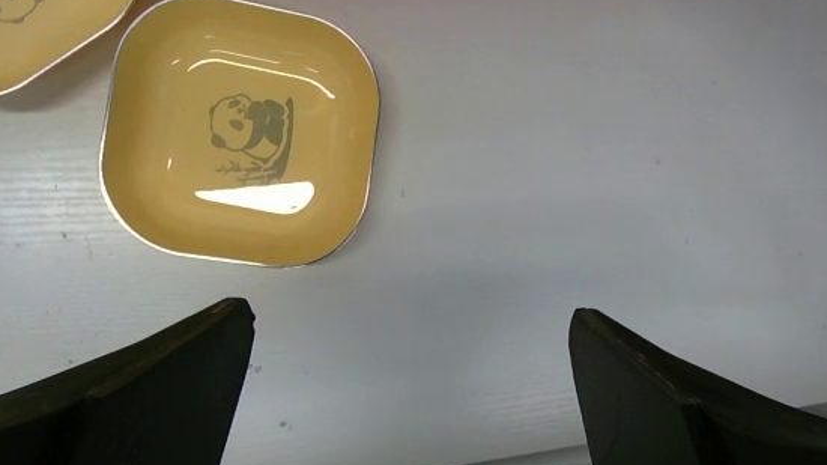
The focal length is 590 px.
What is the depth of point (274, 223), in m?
0.36
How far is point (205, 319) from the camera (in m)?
0.13
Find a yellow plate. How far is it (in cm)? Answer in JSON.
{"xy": [242, 124], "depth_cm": 35.1}
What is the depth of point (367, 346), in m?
0.38
